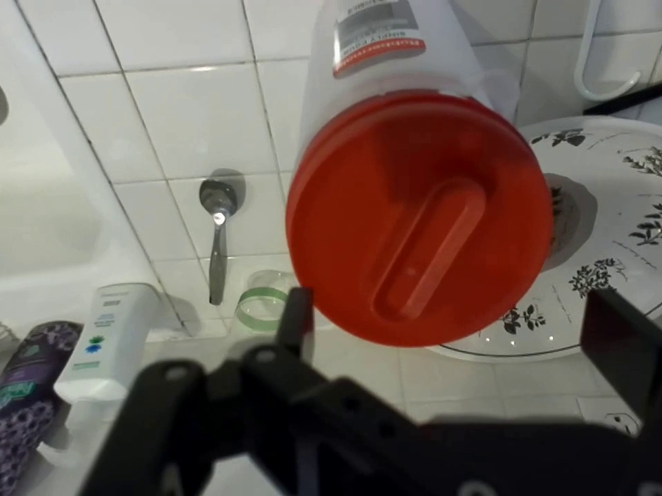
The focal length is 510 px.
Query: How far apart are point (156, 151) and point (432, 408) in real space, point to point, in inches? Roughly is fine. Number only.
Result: 16
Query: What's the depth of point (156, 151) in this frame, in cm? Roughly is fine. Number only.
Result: 49
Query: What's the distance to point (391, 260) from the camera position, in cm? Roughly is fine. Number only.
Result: 22
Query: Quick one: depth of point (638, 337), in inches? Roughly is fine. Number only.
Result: 5
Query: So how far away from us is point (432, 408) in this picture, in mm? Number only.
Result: 585
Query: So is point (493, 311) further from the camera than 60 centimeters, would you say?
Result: No
